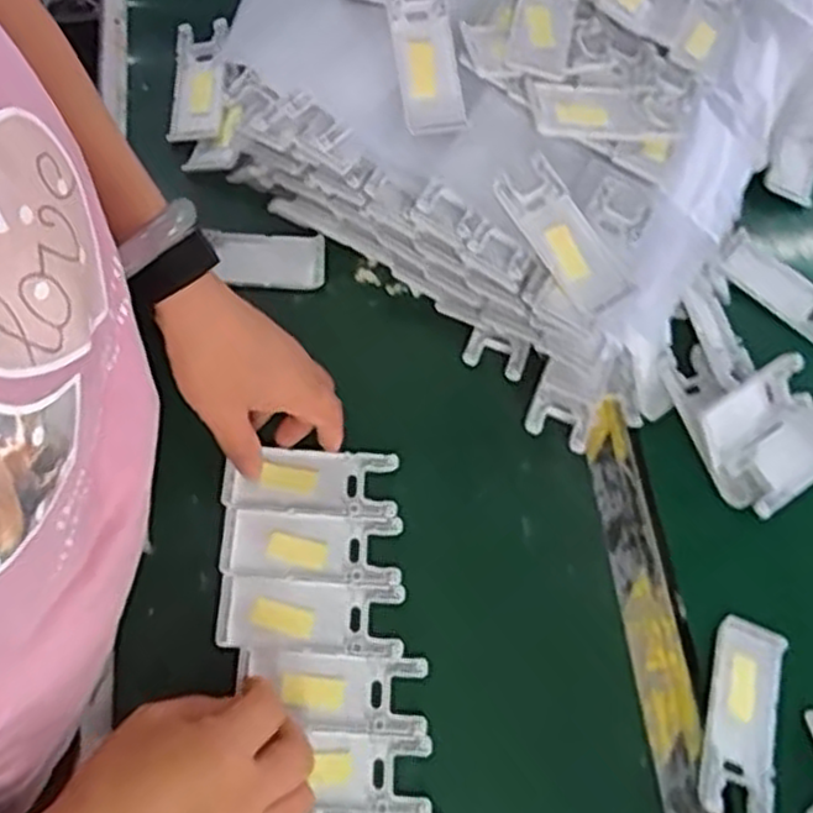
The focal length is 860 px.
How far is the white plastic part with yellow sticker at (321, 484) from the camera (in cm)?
53.4
